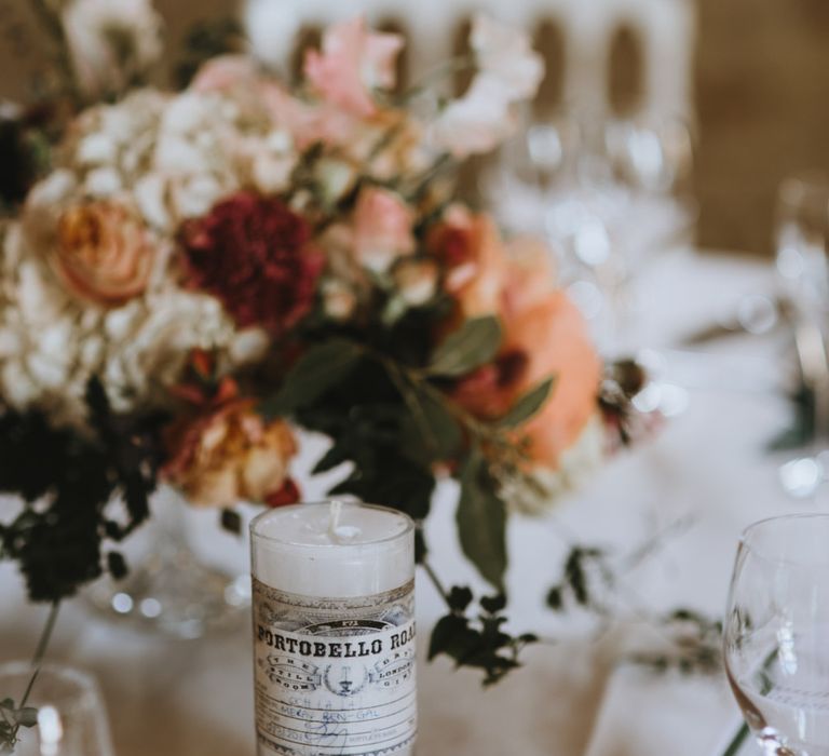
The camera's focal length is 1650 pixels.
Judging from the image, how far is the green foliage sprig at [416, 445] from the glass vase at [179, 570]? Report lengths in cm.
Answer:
about 23.5 centimeters
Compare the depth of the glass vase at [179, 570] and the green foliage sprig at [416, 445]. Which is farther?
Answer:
the glass vase
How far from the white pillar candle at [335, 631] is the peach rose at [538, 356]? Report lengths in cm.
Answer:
about 25.8 centimeters
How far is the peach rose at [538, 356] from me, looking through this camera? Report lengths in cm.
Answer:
about 90.8 centimeters
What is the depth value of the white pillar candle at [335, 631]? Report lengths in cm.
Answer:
about 70.3 centimeters
